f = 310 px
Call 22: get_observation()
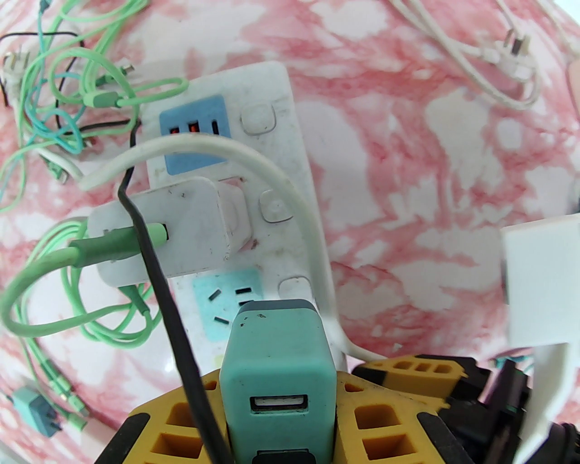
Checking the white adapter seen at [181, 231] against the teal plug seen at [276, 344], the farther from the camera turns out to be the white adapter.
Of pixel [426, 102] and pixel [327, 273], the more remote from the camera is pixel [426, 102].
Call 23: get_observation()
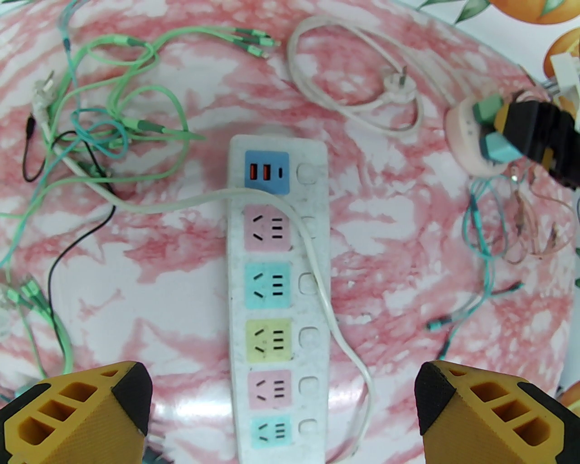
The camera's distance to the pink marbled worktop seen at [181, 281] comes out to 23.7 cm.
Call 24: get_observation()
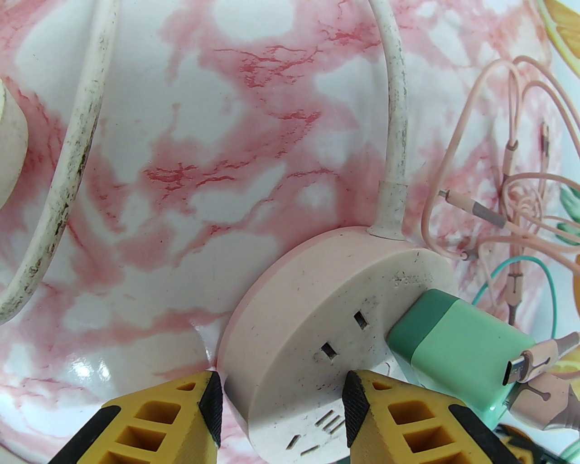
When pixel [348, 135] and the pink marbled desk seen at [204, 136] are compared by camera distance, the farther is pixel [348, 135].
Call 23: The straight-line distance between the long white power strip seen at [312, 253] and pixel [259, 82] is 16.9 cm.
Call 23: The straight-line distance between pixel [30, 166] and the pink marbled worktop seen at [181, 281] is 19.5 cm.
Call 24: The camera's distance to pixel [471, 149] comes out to 14.0 cm.
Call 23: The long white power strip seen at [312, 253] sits 22.1 cm from the camera.
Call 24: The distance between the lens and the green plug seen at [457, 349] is 7.1 cm.
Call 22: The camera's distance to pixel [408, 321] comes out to 17.3 cm.
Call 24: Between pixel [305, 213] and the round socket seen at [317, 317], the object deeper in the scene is pixel [305, 213].
